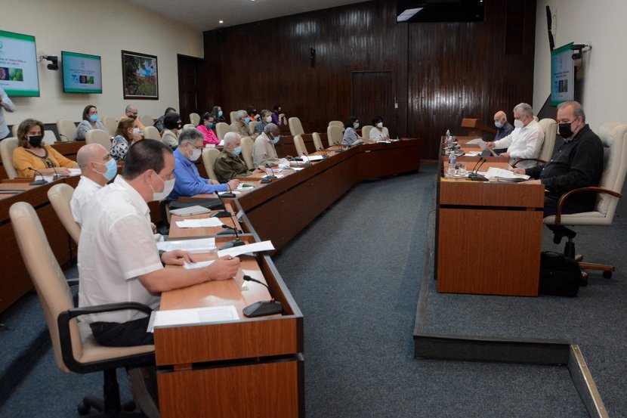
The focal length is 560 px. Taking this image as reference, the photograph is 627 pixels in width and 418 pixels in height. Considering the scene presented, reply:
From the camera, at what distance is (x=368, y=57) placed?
12625 millimetres

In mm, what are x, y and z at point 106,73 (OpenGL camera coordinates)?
(-3692, 2408, -9898)

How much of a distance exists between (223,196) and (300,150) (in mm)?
4088

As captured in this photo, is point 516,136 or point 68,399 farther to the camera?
point 516,136

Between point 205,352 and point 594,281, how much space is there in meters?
3.10

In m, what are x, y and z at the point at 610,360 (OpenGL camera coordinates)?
(1.45, -0.74, -2.72)

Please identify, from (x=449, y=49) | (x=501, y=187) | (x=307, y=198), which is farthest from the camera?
(x=449, y=49)

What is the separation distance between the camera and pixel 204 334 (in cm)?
164

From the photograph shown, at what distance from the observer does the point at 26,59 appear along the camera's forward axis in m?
8.02

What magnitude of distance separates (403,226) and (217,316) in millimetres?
4546

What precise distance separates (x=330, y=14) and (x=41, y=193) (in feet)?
33.0

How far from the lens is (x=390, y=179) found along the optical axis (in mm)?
9922

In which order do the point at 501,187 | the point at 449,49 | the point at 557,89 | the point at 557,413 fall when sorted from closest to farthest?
the point at 557,413 → the point at 501,187 → the point at 557,89 → the point at 449,49

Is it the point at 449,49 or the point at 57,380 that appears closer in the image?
the point at 57,380

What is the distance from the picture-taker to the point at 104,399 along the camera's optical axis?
7.20ft

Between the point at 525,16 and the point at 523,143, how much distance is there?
6.95m

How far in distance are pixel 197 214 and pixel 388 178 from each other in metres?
7.04

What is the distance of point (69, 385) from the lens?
8.87 ft

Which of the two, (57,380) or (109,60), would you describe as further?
(109,60)

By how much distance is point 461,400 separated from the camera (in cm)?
253

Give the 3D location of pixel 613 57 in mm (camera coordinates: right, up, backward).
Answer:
(3416, 1732, -6340)

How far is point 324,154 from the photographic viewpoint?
720 cm

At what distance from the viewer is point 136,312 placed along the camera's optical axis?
207 centimetres
